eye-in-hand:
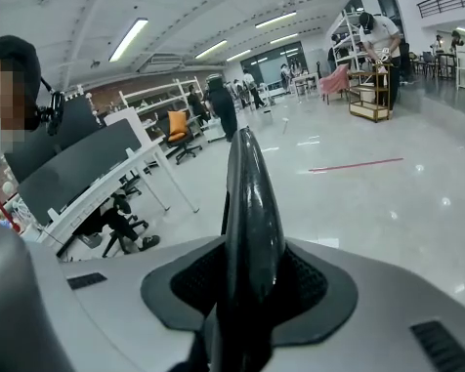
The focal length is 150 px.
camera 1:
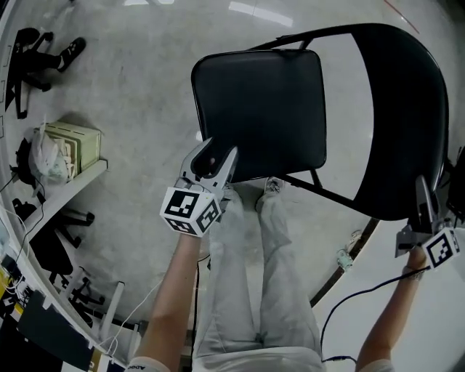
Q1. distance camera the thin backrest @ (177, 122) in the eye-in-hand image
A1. about 2.85m

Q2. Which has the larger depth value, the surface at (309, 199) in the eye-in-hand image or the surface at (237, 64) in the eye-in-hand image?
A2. the surface at (237, 64) in the eye-in-hand image

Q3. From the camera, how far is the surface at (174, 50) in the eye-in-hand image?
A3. about 3.26m

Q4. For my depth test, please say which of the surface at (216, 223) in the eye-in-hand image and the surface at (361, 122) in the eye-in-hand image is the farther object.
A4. the surface at (361, 122) in the eye-in-hand image

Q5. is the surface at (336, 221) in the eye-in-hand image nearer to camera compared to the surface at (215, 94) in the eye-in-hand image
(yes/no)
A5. yes

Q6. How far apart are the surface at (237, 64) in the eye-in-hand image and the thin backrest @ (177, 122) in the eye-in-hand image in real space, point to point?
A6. about 3.57m

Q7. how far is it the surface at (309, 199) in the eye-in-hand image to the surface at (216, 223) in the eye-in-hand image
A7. about 0.77m

